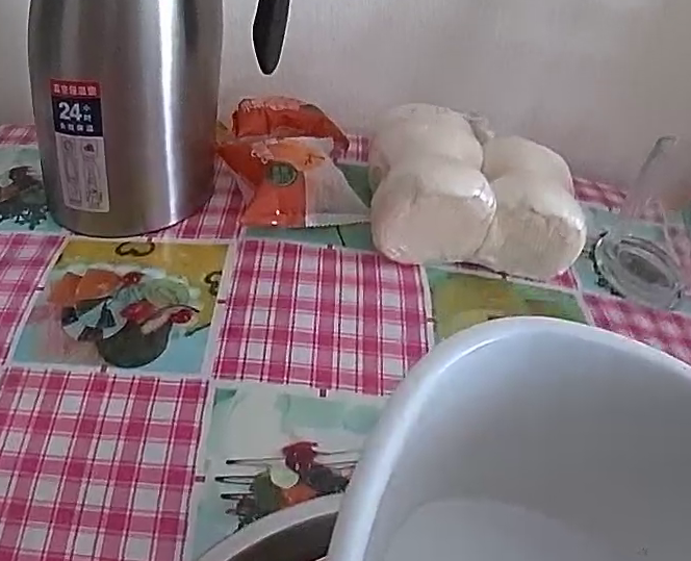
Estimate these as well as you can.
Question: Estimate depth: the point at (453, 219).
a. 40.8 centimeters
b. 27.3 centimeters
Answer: a

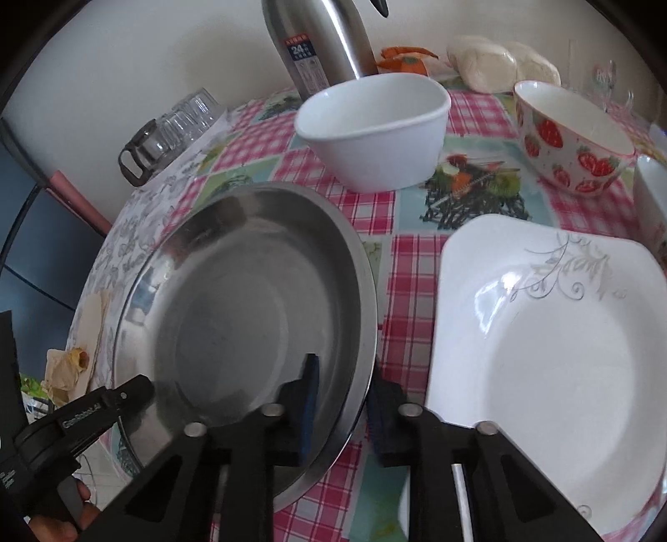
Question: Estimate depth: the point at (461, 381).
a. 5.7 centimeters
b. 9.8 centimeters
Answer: b

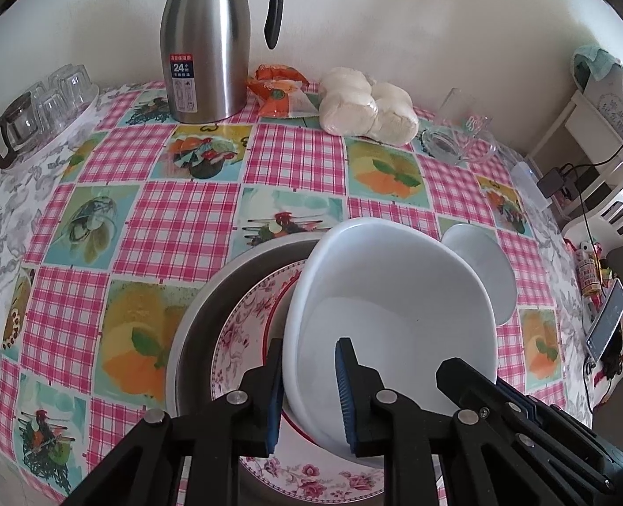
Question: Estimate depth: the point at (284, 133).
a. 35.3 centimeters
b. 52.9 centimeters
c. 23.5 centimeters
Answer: a

